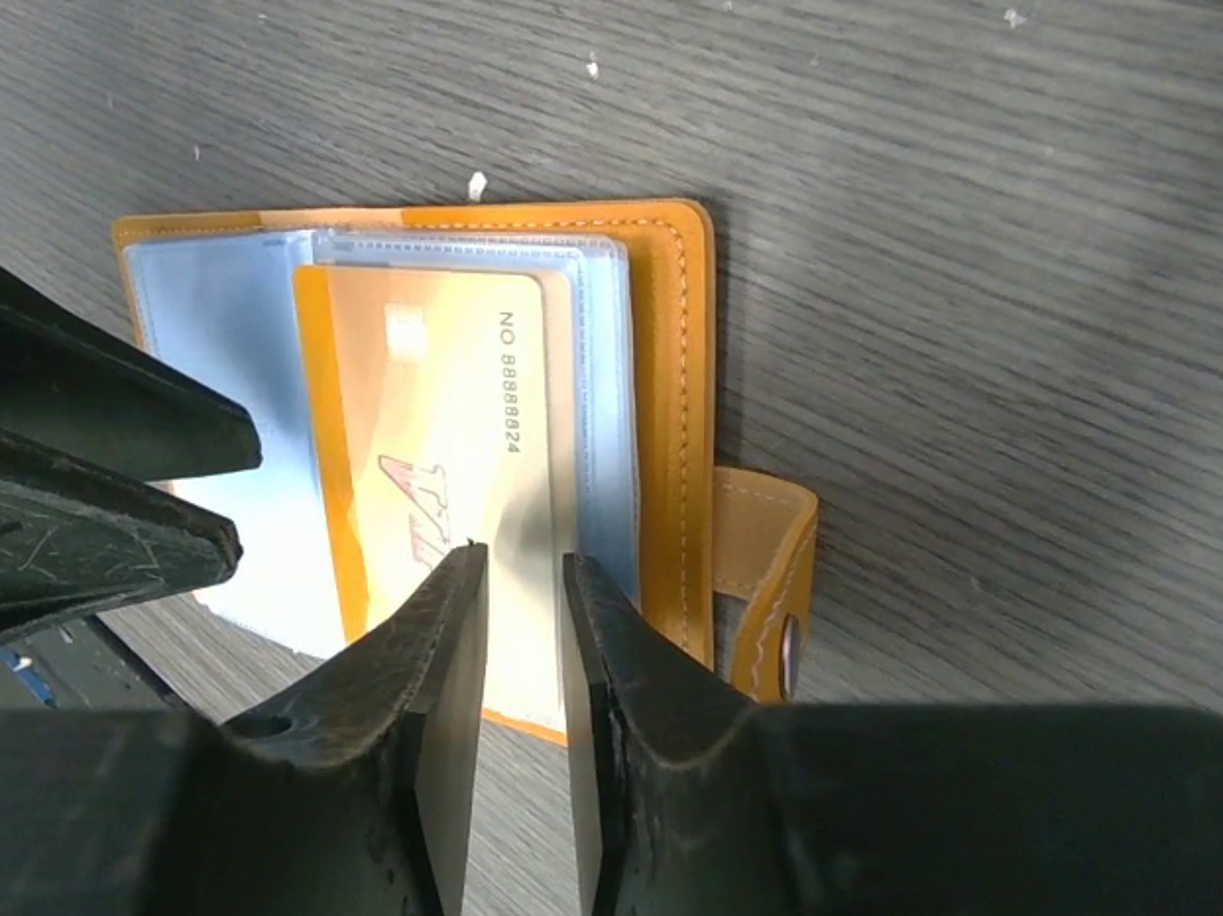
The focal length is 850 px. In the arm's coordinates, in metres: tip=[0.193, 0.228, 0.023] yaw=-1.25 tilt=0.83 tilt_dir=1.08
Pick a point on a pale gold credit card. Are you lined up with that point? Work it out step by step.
Pale gold credit card: pixel (421, 335)
Going straight down, the gripper lands at: (529, 563)
Error right in the image: about -0.022 m
Error up in the image: about 0.040 m
Image right, in the arm's axes = (cos(yaw), sin(yaw)) = (cos(-1.25), sin(-1.25)) = (0.315, -0.949)
Image up, in the arm's axes = (-sin(yaw), cos(yaw)) = (0.949, 0.315)
Move = error right * image right + error up * image up = -0.022 * (0.315, -0.949) + 0.040 * (0.949, 0.315) = (0.031, 0.033) m
Target = tip + move = (0.193, 0.228) + (0.031, 0.033) = (0.224, 0.261) m
Distance to move = sqrt(0.031^2 + 0.033^2) = 0.045 m
Lined up (within 0.02 m)? 0.045 >= 0.02, so no
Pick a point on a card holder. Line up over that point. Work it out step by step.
Card holder: pixel (728, 521)
Going straight down, the gripper lands at: (529, 563)
Error right in the image: about 0.034 m
Error up in the image: about 0.015 m
Image right, in the arm's axes = (cos(yaw), sin(yaw)) = (cos(-1.25), sin(-1.25)) = (0.315, -0.949)
Image up, in the arm's axes = (-sin(yaw), cos(yaw)) = (0.949, 0.315)
Move = error right * image right + error up * image up = 0.034 * (0.315, -0.949) + 0.015 * (0.949, 0.315) = (0.025, -0.028) m
Target = tip + move = (0.193, 0.228) + (0.025, -0.028) = (0.218, 0.200) m
Distance to move = sqrt(0.025^2 + (-0.028)^2) = 0.038 m
Lined up before the move (within 0.02 m)? 0.038 >= 0.02, so no
